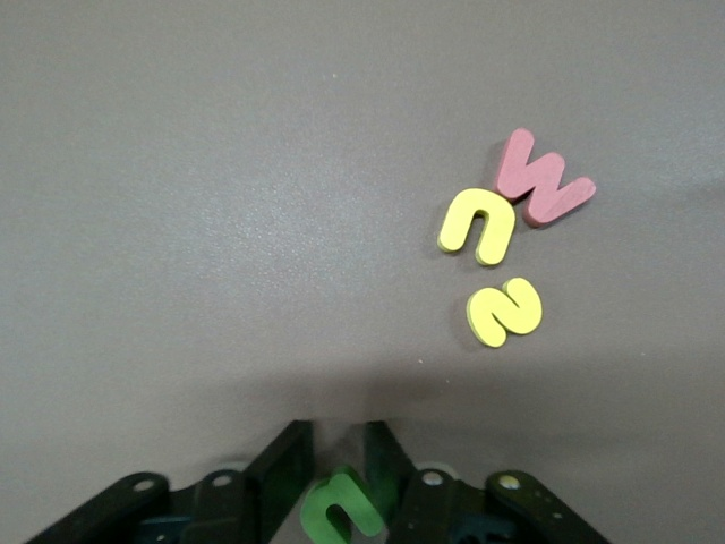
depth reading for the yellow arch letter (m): 0.153
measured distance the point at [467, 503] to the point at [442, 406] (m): 0.052
